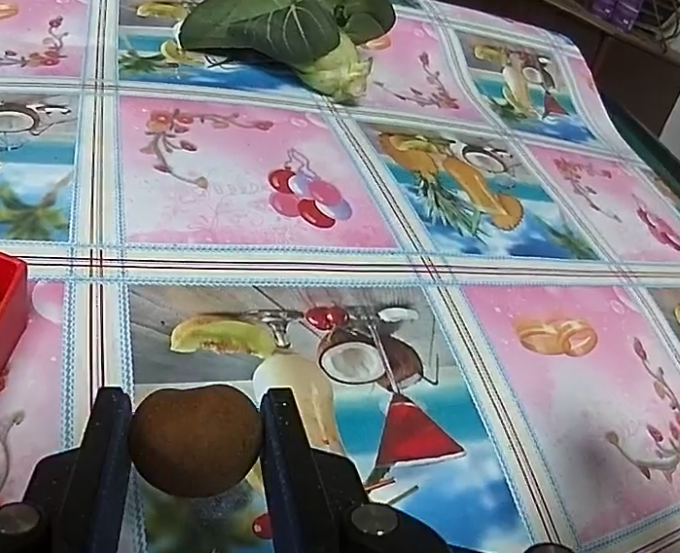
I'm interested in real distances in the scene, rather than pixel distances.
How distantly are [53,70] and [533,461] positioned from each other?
0.31m

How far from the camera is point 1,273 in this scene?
15.4 cm

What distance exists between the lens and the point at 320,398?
191 mm

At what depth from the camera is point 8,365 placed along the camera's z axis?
0.522 feet

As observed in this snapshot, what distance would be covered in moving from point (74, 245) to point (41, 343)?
4.8 centimetres

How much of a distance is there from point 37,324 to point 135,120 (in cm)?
14.3

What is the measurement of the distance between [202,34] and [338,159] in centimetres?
12.6

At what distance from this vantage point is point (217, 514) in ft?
0.49

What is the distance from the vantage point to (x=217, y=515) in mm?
150

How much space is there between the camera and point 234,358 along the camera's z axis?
19.2cm

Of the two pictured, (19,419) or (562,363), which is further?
(562,363)

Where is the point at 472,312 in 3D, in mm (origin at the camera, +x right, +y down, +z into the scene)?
(56, 15, 248)

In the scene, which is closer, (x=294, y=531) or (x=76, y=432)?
(x=294, y=531)

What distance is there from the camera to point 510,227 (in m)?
0.31

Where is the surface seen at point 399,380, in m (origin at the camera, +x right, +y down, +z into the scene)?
(0.022, 0.036, 0.208)

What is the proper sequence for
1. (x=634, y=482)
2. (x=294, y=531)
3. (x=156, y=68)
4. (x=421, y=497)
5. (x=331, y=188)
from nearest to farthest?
1. (x=294, y=531)
2. (x=421, y=497)
3. (x=634, y=482)
4. (x=331, y=188)
5. (x=156, y=68)

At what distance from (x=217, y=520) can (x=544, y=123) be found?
1.371ft

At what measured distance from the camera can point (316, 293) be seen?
227 mm

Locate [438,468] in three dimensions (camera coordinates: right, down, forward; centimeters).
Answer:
(3.4, 6.1, 18.5)

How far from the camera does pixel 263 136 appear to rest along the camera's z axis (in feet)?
0.99

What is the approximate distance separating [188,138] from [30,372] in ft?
0.51

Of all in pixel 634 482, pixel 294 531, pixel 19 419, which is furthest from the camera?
pixel 634 482

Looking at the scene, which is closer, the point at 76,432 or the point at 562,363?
the point at 76,432
